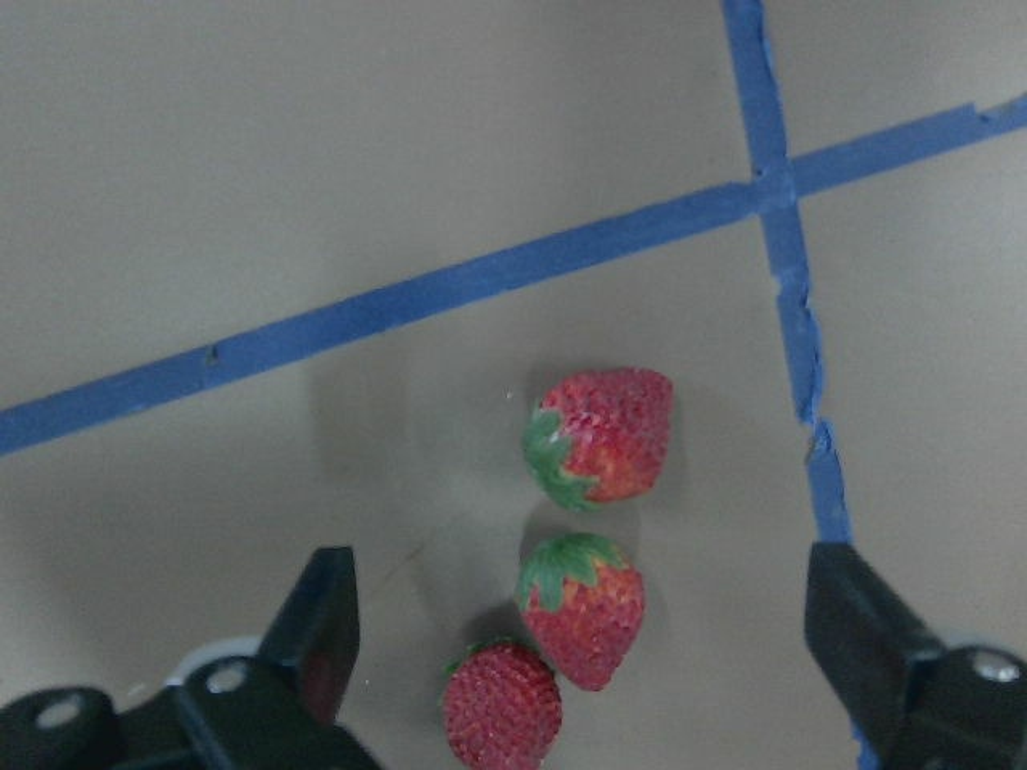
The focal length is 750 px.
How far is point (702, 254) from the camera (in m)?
0.181
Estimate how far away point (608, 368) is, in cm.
18.6
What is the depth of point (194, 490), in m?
0.178
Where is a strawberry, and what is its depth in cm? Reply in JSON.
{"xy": [597, 433], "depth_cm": 16.1}
